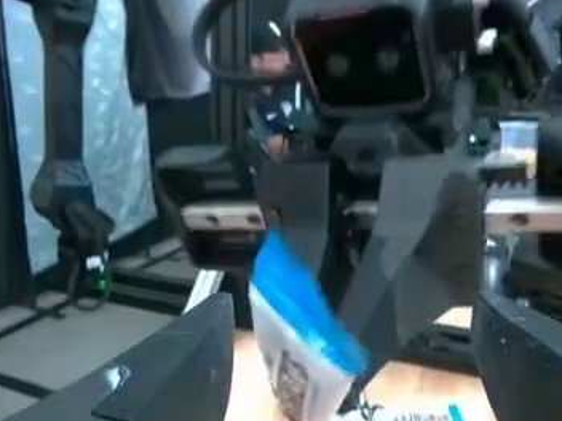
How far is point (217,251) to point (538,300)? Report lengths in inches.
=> 15.6in
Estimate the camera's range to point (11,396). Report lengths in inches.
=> 76.0in
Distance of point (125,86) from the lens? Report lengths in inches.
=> 126.6in
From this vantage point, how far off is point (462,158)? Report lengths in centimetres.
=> 15.2cm
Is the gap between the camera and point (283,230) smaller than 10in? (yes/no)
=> Yes
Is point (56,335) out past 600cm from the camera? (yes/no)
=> No
